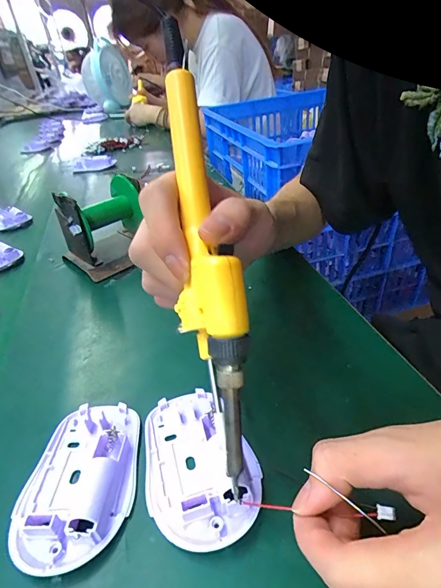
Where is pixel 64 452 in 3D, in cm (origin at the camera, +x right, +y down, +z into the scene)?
(-9.6, 9.8, 22.2)

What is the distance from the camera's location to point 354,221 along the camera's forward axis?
38.5cm

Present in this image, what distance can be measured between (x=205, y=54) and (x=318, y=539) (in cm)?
106.1

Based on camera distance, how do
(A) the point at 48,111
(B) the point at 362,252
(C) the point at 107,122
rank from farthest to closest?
1. (A) the point at 48,111
2. (C) the point at 107,122
3. (B) the point at 362,252

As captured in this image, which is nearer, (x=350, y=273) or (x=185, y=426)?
(x=185, y=426)

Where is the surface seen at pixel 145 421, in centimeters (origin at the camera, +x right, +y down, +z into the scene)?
(-4.9, 8.4, 23.5)

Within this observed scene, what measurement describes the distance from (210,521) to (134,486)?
4.9cm

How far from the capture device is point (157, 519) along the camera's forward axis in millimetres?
187

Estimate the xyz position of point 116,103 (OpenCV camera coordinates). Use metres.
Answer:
(-0.380, -0.696, 1.311)

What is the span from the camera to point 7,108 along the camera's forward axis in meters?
1.658

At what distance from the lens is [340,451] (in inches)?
6.32

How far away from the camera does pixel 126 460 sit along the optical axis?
8.44 inches

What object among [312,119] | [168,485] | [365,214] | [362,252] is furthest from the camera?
[312,119]

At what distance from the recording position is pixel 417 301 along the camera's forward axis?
30.11 inches

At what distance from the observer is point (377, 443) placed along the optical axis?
158 millimetres

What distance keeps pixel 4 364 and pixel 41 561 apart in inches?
7.13

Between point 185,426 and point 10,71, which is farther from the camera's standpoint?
point 10,71

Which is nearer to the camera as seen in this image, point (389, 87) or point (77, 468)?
point (77, 468)

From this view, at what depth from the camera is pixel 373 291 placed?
73.4cm

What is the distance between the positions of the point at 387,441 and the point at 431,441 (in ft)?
0.055

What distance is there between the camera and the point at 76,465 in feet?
0.707

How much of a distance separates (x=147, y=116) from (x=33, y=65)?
71.19 inches
